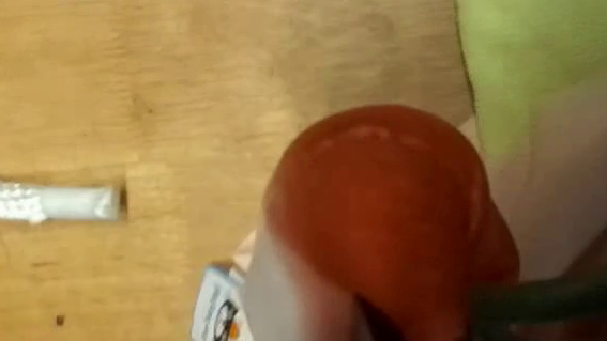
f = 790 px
**Nearer to camera: the radish @ (387, 198), or pixel (268, 91)?**
The radish @ (387, 198)

**please estimate depth for pixel (94, 164)**
Roughly 308 millimeters

**camera to pixel (572, 150) distance pls**
Roughly 251 millimeters

**Which is further into the scene, pixel (236, 274) or pixel (321, 218)?**
Pixel (236, 274)

**How much distance separates the camera from pixel (241, 188)?**
Roughly 300 millimeters

**Estimate how far from the lens pixel (323, 55) is.**
Roughly 291 millimeters

**need distance pixel (94, 164) to the radish @ (387, 198)**
Roughly 178 millimeters

